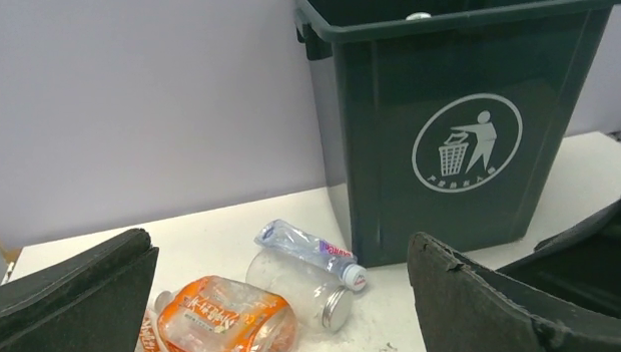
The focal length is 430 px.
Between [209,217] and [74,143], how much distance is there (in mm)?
242

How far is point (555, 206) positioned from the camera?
2.290 ft

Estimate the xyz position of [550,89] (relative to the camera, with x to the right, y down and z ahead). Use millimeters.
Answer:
(260, -93, 480)

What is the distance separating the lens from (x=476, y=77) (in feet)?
1.482

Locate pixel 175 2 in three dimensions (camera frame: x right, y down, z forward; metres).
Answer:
(-0.184, -0.236, 0.590)

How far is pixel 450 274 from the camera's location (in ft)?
0.356

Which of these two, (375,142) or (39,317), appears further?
(375,142)

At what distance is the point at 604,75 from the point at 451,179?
510 mm

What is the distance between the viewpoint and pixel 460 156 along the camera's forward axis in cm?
51.0

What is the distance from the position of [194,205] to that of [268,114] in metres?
0.210

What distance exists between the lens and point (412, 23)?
402 millimetres

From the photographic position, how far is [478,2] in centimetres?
65.8

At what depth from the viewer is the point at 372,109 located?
0.460 metres

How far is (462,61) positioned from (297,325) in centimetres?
36.0

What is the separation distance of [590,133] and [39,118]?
38.73 inches

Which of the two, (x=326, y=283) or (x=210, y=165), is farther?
(x=210, y=165)

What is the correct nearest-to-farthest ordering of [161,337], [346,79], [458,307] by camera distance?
[458,307] < [346,79] < [161,337]

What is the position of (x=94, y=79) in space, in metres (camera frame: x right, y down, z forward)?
(-0.311, -0.138, 0.613)

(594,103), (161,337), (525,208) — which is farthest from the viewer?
(594,103)

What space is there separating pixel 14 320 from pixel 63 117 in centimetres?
64.9

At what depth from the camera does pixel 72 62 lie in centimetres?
59.4

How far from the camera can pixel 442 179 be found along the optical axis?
1.723 feet

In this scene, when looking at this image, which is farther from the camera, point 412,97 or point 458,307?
point 412,97
